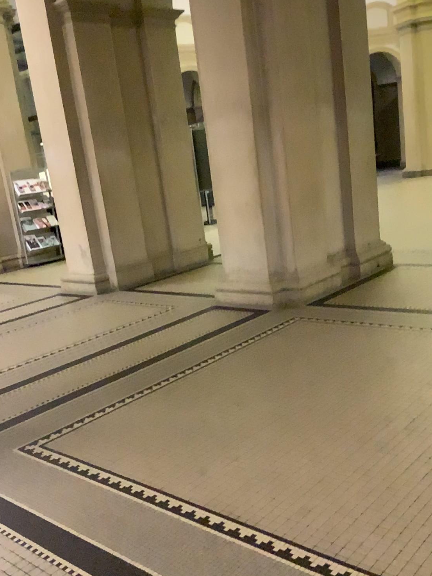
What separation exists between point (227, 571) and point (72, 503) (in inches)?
34.3

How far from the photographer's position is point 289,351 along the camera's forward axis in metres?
4.35

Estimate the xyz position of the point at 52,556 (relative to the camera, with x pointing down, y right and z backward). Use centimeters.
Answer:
(103, -63, -233)

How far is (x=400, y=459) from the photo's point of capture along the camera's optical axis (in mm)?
2715

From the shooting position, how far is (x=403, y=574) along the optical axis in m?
2.00

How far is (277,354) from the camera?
14.2ft

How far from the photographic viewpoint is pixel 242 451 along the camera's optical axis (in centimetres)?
300

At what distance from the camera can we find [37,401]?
4000mm

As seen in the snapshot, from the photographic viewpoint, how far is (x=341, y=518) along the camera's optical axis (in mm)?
2338

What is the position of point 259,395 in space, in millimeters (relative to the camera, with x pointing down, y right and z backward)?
(637, 261, -3659)

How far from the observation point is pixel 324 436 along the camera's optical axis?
9.95ft

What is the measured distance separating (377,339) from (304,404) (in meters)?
1.17

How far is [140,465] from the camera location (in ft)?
9.78

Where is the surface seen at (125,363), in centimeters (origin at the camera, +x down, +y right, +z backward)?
(55, -66, -453)
